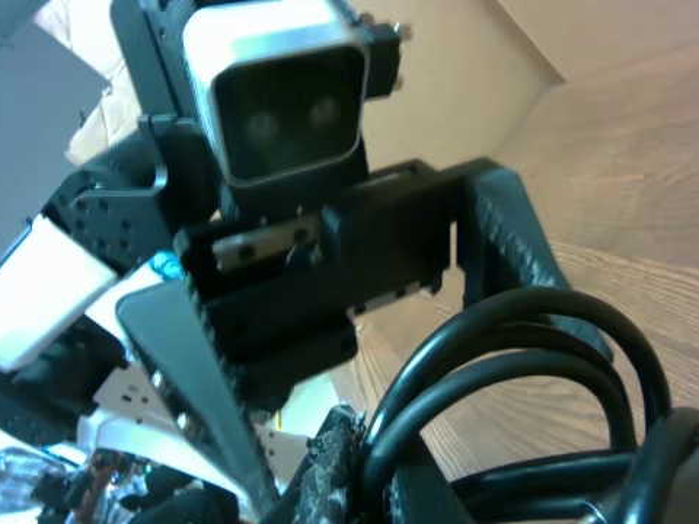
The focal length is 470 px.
1. Which is the far one, the spot at <475, 69> or the spot at <307, 64>?
the spot at <475, 69>
2. How far away from the viewer does the spot at <130, 139> sit? [cm]
25.4 centimetres
3. Estimate how far from the lens the spot at <520, 122> is. [cm]
101.6 centimetres
4. Quick one: the spot at <654, 144> or the spot at <252, 299>, which is farther out from the camera?
the spot at <654, 144>
5. From the camera's point of view, is the spot at <309, 192> more than 30 centimetres away?
nope
